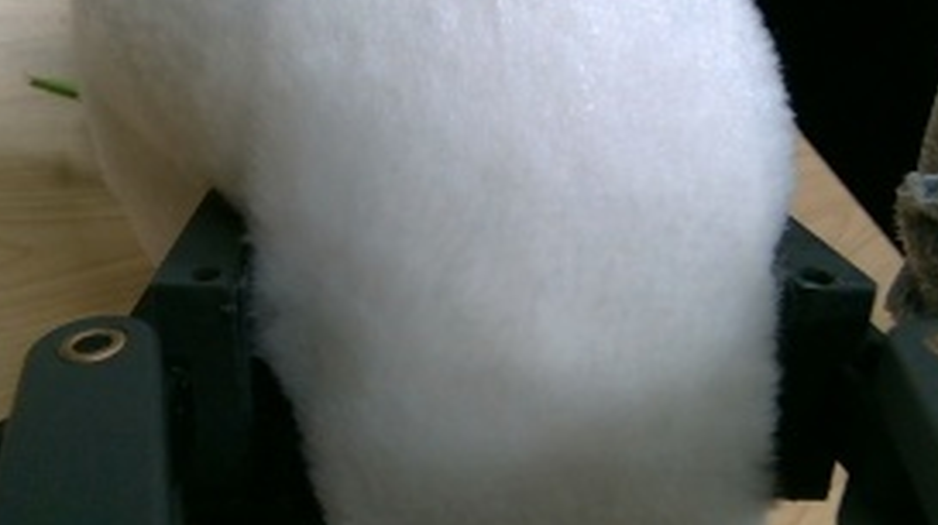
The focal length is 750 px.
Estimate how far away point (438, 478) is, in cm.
7.9
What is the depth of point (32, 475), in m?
0.06
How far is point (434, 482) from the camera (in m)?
0.08
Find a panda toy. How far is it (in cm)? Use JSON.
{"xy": [444, 135], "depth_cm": 7.6}
